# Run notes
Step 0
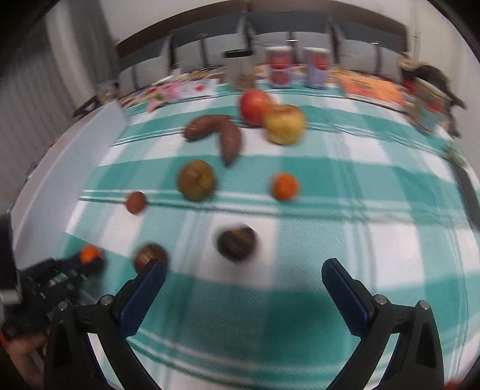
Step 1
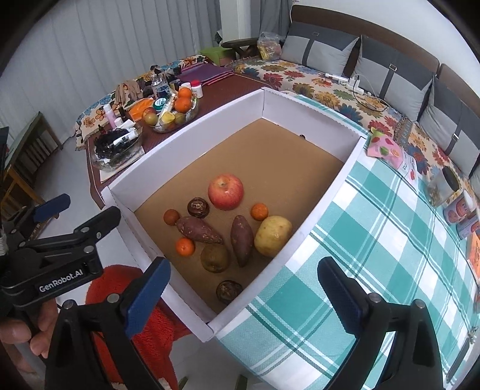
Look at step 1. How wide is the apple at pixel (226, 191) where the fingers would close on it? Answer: 6.6 centimeters.
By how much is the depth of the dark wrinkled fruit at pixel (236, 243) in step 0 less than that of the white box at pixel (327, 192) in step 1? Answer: 10.7 centimeters.
